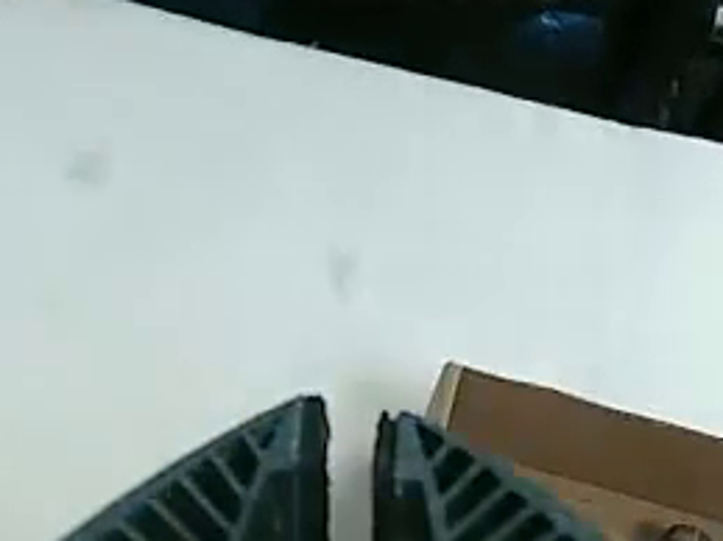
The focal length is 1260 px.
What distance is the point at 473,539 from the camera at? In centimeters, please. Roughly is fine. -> ~11cm.
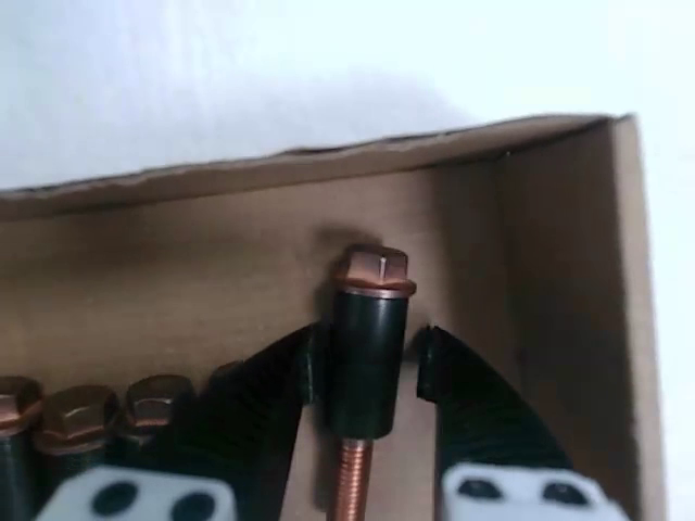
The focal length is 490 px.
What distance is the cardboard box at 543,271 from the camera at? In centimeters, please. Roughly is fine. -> ~11cm.
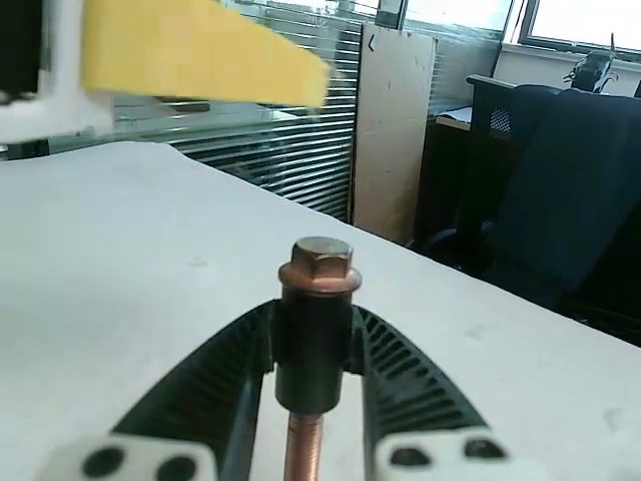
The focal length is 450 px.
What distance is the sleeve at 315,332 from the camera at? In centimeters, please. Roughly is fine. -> ~12cm.
